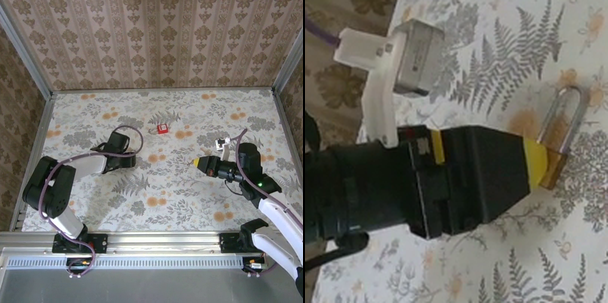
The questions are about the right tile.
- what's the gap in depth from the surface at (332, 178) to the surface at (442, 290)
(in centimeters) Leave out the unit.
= 13.5
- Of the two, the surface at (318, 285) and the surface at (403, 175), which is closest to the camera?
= surface at (403, 175)
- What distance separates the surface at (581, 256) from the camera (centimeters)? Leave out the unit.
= 35.4
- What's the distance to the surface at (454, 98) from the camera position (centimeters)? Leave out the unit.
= 57.0
